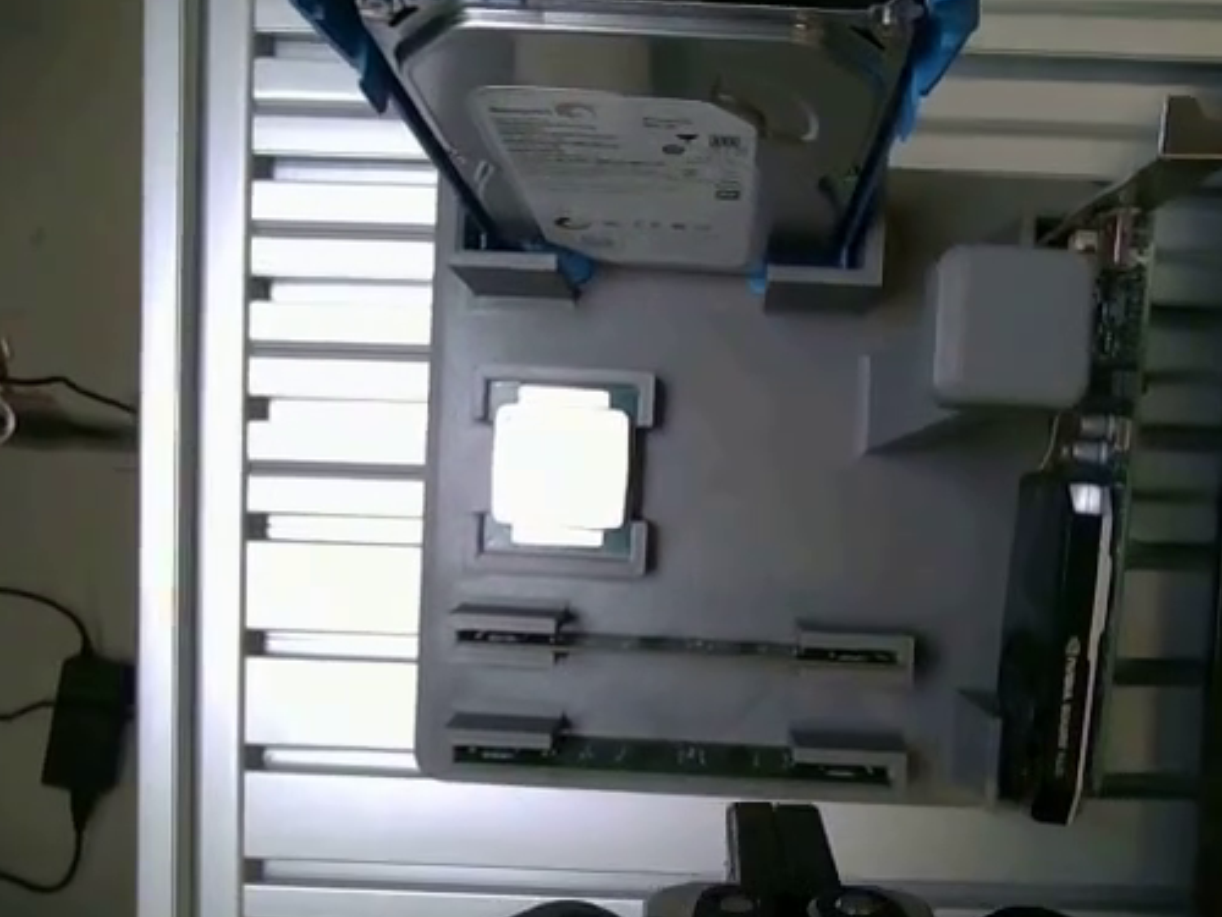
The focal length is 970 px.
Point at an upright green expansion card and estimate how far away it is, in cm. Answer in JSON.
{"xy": [1069, 671], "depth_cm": 24.3}
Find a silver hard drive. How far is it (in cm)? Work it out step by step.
Location: (641, 145)
Edge pixels: (434, 137), (896, 123)
Span in pixels = sqrt((896 - 434)**2 + (137 - 123)**2) = 462 px
Physical span ~ 10.2 cm
Distance = focal length * physical span / span in pixels = 970 * 10.2 / 462 = 21.4 cm
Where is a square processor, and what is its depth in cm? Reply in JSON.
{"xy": [560, 468], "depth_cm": 30.0}
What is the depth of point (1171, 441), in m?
0.32
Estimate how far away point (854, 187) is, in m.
0.23
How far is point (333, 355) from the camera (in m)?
0.32
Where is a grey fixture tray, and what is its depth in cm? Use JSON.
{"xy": [727, 487], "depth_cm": 31.4}
